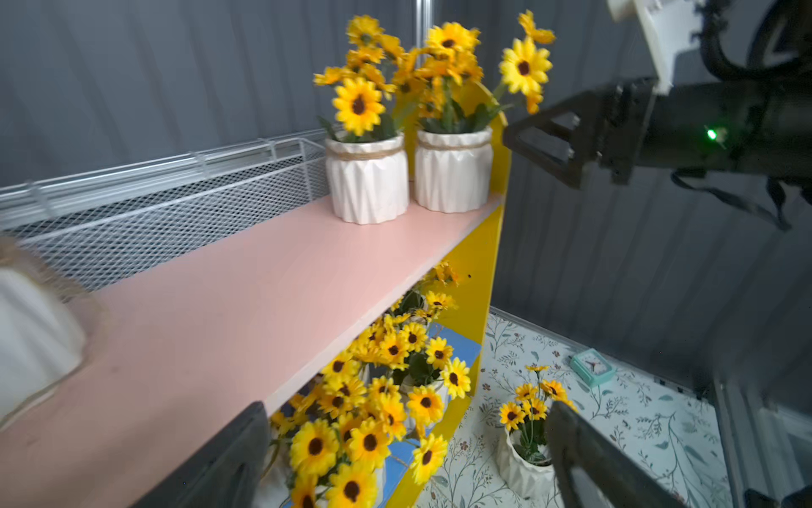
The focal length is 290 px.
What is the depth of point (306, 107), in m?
0.49
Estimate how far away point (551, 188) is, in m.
0.63
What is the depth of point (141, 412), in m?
0.15
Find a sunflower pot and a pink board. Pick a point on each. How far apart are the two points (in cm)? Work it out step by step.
Sunflower pot: pixel (452, 157), depth ≈ 30.1 cm
Pink board: pixel (232, 321), depth ≈ 19.8 cm
Offset across the image ≈ 22.0 cm
Depth offset = 30.1 - 19.8 = 10.3 cm
Straight-line distance = √(offset across the image² + depth offset²) = √(22.0² + 10.3²) = 24.3 cm
